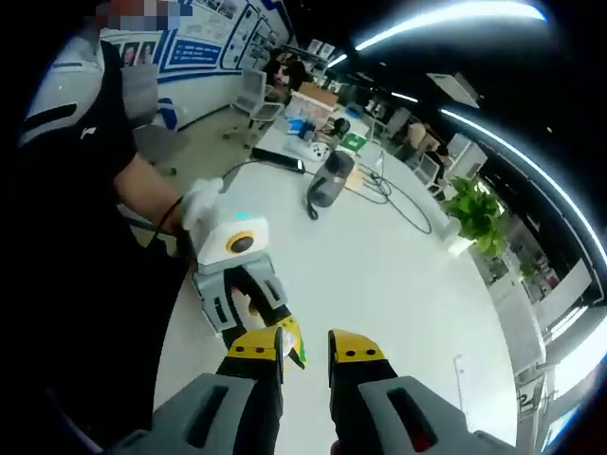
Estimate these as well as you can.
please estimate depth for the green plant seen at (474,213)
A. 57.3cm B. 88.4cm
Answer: A
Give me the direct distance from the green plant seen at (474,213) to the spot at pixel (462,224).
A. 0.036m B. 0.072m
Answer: B
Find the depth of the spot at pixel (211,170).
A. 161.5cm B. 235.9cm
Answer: A
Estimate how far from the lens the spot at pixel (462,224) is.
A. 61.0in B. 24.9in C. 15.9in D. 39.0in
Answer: B
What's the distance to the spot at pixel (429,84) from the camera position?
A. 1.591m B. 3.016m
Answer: B
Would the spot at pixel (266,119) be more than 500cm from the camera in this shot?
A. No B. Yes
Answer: A
